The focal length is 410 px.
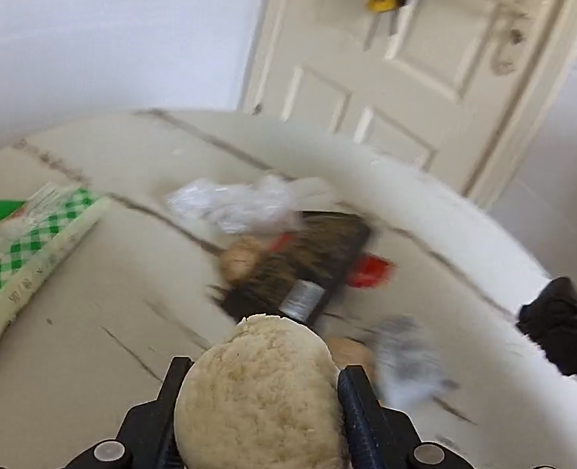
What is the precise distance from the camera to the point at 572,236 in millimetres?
735

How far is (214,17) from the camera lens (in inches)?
46.02

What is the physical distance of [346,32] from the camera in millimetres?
1040

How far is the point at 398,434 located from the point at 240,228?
0.198 metres

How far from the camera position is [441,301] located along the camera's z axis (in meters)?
0.281

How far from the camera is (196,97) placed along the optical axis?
4.403 feet

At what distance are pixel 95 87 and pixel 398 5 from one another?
0.852 metres

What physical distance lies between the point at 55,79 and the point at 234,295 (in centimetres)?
105.9

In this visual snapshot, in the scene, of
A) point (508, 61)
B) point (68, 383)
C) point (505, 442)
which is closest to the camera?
point (68, 383)

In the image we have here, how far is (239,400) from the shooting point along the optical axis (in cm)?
9.7

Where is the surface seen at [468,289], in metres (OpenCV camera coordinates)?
(0.140, 0.041, 0.300)

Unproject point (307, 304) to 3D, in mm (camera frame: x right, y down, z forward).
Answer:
(10, 38, 222)

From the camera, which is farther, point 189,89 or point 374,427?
point 189,89

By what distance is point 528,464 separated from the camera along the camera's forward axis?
191 mm

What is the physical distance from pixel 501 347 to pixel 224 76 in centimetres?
131.2

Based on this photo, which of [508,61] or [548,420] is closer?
[548,420]

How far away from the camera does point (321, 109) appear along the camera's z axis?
1.203 m

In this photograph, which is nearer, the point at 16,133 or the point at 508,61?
the point at 508,61

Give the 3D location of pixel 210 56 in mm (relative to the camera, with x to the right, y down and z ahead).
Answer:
(-248, -588, 1268)

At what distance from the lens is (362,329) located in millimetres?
243

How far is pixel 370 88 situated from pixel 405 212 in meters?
0.788

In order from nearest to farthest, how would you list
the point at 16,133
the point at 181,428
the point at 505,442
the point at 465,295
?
the point at 181,428, the point at 505,442, the point at 465,295, the point at 16,133

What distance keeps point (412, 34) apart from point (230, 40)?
62.7 centimetres
